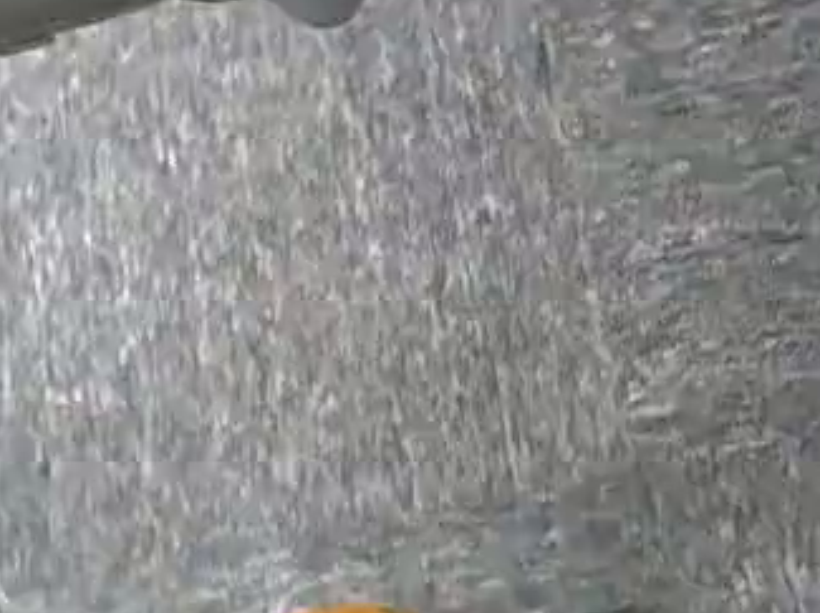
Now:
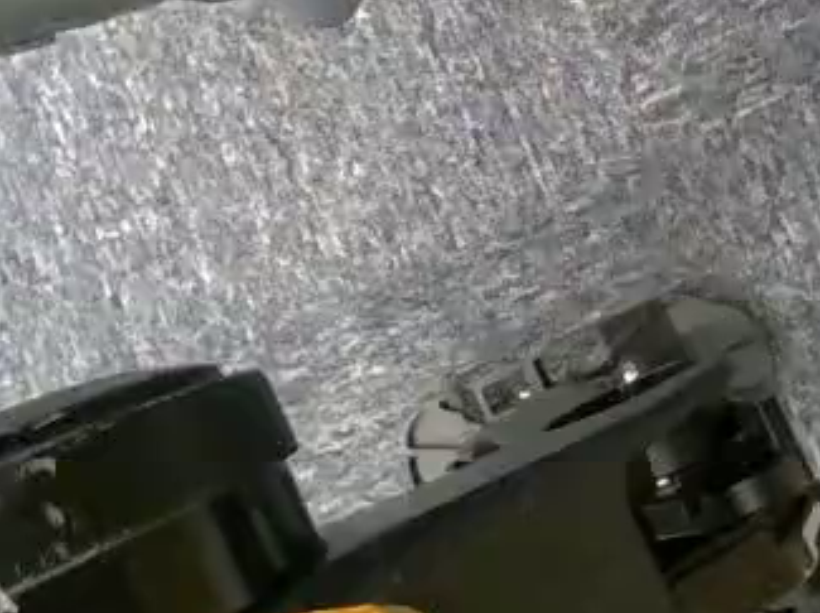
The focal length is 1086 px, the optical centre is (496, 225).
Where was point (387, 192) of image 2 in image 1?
[355, 433]
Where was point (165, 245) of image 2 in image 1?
[113, 426]
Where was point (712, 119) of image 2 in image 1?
[697, 447]
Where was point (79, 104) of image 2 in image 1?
[65, 258]
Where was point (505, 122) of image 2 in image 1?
[492, 394]
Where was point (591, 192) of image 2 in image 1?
[560, 489]
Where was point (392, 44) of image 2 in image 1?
[398, 288]
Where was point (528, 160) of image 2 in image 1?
[506, 438]
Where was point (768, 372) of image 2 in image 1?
out of view
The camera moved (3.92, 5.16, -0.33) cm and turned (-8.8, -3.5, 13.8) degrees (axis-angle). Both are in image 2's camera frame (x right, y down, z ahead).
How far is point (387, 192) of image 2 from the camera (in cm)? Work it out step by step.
In image 1: (355, 433)
Lens distortion: small
With the camera's turn undone = (355, 433) rotated by (8.8, 3.5, -13.8) degrees = (456, 284)
Shift in y = 284 - 192 = 92 px
Pixels from centre = 284 - 225 = 59 px
Depth = (focal length * move down - pixels from centre * move ahead) / shift = (1086 * 5.16 - 59 * (-0.33)) / 92 = (5603.76 - (-19.47)) / 92 = 5623.23 / 92 = 61.1 cm
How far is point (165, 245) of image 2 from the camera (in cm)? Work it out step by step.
In image 1: (113, 426)
Lens distortion: small
With the camera's turn undone = (113, 426) rotated by (8.8, 3.5, -13.8) degrees = (230, 330)
Shift in y = 330 - 245 = 85 px
Pixels from centre = 330 - 225 = 105 px
Depth = (focal length * move down - pixels from centre * move ahead) / shift = (1086 * 5.16 - 105 * (-0.33)) / 85 = (5603.76 - (-34.65)) / 85 = 5638.41 / 85 = 66.3 cm
